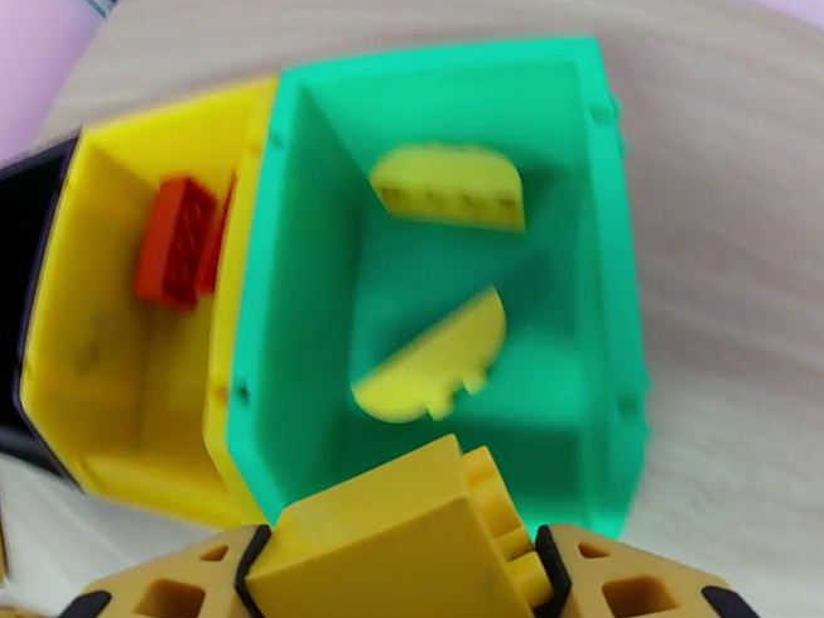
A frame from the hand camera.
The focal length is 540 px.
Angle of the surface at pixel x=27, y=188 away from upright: 3 deg
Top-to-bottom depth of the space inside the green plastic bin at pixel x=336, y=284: 8cm
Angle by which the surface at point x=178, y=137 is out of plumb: 5 deg
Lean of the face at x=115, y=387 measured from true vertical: 1 deg
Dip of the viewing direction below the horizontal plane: 69 deg
